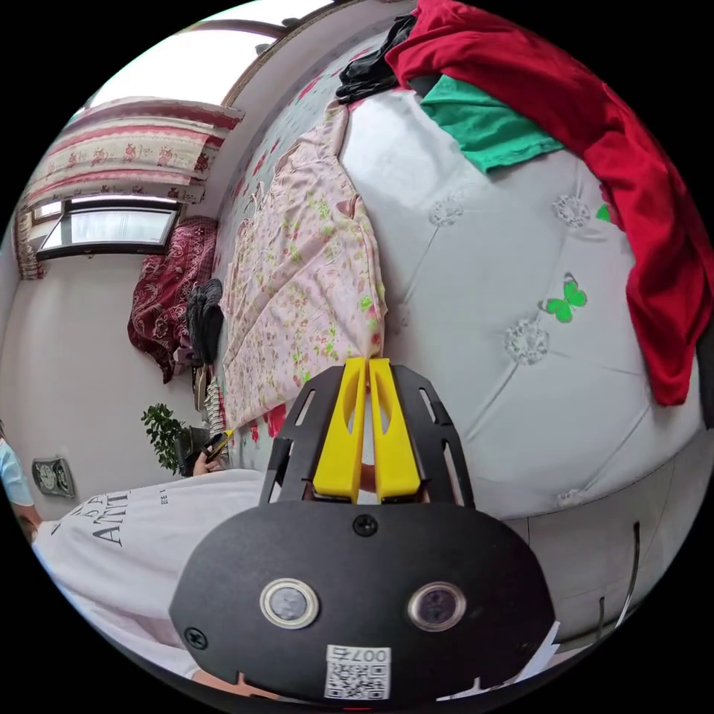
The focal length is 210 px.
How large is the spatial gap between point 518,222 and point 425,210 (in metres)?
0.084

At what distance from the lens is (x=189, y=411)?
1180 millimetres

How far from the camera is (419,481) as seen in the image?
6.0 cm

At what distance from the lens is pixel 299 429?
3.08 inches

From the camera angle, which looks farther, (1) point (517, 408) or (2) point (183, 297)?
(2) point (183, 297)

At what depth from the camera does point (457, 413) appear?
0.468 feet

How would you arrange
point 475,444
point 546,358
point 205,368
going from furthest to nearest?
point 205,368
point 475,444
point 546,358

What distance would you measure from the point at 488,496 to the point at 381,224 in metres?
0.265

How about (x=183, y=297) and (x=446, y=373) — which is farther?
(x=183, y=297)

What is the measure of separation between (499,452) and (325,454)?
0.409 feet

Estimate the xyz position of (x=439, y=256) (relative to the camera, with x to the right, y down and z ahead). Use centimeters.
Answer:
(6.7, -8.9, 15.0)

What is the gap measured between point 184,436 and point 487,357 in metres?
1.311

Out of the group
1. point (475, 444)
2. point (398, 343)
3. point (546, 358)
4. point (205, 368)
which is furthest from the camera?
point (205, 368)

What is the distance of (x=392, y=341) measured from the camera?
0.605ft

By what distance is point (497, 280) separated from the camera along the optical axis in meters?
0.121

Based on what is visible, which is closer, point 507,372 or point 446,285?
point 507,372

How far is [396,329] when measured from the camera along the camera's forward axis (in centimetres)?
18.1

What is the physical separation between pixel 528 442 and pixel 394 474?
0.367 feet

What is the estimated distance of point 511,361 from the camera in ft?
0.384

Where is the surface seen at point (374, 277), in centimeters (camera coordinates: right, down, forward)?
(1.3, -7.0, 15.9)

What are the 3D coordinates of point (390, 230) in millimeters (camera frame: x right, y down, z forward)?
(32, -134, 181)

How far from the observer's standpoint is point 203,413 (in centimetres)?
111.3

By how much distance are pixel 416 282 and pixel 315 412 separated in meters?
0.138
